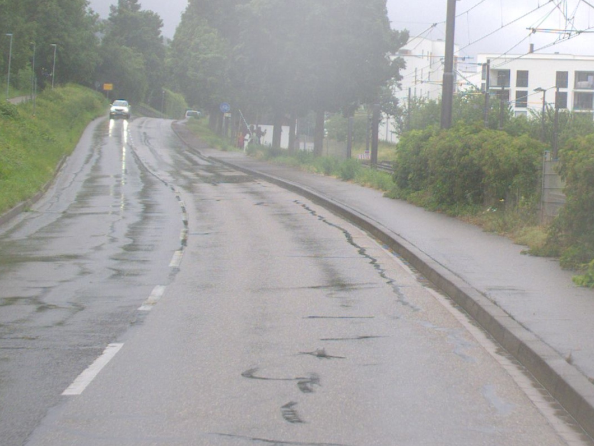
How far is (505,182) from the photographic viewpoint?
32.2m

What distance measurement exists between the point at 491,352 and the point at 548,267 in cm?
768

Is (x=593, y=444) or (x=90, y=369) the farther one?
(x=90, y=369)

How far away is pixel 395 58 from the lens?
75640mm

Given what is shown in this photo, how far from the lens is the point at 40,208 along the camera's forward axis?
38.3 meters

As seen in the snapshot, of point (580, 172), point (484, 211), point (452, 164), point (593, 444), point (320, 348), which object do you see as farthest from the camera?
point (452, 164)

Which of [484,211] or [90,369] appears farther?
[484,211]

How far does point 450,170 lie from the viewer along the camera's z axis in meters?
41.6

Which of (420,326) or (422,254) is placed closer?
(420,326)

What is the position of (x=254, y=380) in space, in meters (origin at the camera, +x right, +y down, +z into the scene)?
(-0.28, 1.03, 12.63)

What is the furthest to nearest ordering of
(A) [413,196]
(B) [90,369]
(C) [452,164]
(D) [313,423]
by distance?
(A) [413,196] > (C) [452,164] > (B) [90,369] > (D) [313,423]

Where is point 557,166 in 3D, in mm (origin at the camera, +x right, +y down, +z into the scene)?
(3922, -834, 28802)

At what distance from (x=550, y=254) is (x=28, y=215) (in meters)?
13.7

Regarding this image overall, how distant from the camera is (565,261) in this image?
22.9 m

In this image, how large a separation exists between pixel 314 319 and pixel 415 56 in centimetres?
5886

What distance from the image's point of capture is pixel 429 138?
43.9m

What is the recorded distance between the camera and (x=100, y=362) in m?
13.9

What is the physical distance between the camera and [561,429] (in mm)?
10501

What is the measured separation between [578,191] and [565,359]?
11.8 metres

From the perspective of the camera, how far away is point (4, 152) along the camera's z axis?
137 ft

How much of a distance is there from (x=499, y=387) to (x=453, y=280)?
337 inches

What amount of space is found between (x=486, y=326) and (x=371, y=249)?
10.9 meters

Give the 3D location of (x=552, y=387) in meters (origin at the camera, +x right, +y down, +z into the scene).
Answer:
(1.66, 1.06, 12.49)
